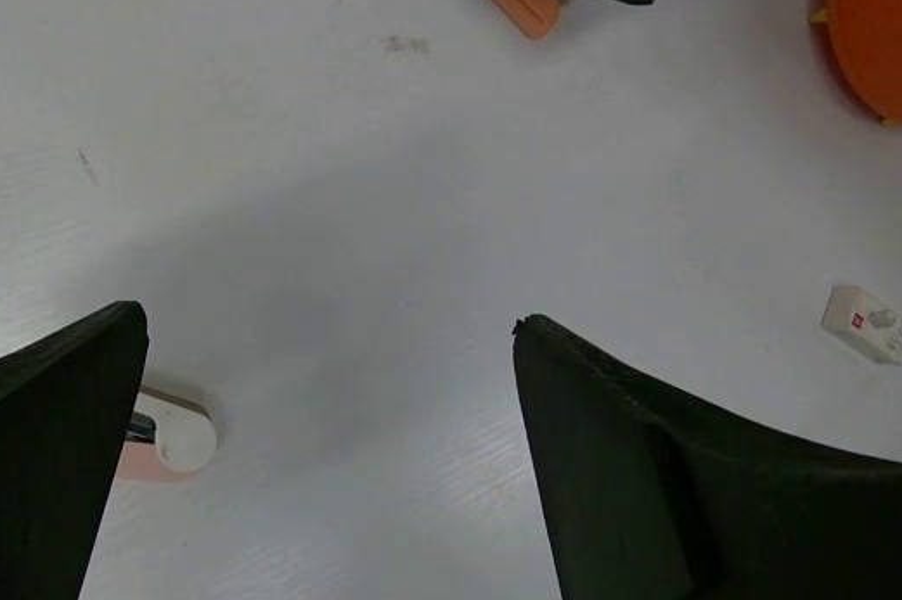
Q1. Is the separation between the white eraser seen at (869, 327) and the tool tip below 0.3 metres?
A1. Nope

